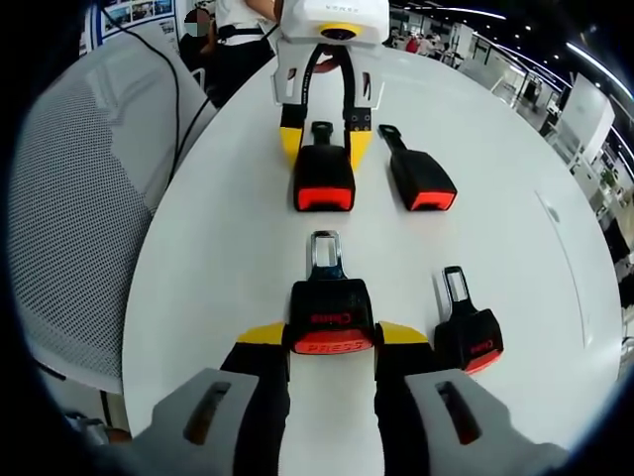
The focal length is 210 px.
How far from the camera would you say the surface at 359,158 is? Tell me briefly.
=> From the viewpoint of this photo, the surface at 359,158 is 19.7 centimetres away.
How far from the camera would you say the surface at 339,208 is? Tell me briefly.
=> From the viewpoint of this photo, the surface at 339,208 is 18.0 centimetres away.
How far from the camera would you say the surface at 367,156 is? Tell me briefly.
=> From the viewpoint of this photo, the surface at 367,156 is 23.6 centimetres away.
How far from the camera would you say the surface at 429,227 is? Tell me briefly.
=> From the viewpoint of this photo, the surface at 429,227 is 18.5 centimetres away.
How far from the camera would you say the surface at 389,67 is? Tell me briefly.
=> From the viewpoint of this photo, the surface at 389,67 is 50.9 centimetres away.
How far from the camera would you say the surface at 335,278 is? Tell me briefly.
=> From the viewpoint of this photo, the surface at 335,278 is 14.5 centimetres away.
